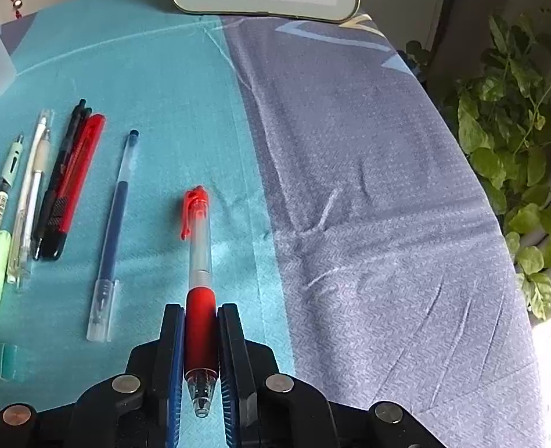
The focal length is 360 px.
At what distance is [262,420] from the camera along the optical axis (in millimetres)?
68

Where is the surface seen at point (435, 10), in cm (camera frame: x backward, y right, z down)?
(-69.6, 41.7, -50.1)

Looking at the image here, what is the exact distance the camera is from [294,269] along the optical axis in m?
0.181

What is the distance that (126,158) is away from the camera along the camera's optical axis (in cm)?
21.5

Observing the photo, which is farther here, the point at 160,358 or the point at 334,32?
the point at 334,32

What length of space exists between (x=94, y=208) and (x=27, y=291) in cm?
6.6

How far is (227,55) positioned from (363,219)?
183 millimetres

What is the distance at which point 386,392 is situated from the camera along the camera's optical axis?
151 mm

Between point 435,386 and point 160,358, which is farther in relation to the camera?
point 435,386

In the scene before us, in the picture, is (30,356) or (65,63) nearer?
(30,356)

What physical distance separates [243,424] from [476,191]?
0.708 feet

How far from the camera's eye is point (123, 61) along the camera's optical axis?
278mm

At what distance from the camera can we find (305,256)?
184 millimetres

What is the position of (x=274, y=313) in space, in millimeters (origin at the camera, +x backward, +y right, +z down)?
(-170, 1, 43)

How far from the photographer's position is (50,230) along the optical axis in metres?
0.178

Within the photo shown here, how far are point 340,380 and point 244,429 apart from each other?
0.329 ft

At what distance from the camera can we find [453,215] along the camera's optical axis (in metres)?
0.203

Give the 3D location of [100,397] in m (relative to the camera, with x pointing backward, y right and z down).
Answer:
(-0.062, -0.035, 0.037)

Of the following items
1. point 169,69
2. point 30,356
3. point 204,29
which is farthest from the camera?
point 204,29

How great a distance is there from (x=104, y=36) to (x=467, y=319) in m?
0.396

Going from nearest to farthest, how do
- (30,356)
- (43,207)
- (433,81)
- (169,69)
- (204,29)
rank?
(30,356)
(43,207)
(169,69)
(204,29)
(433,81)

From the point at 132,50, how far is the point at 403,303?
303mm

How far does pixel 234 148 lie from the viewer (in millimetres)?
224
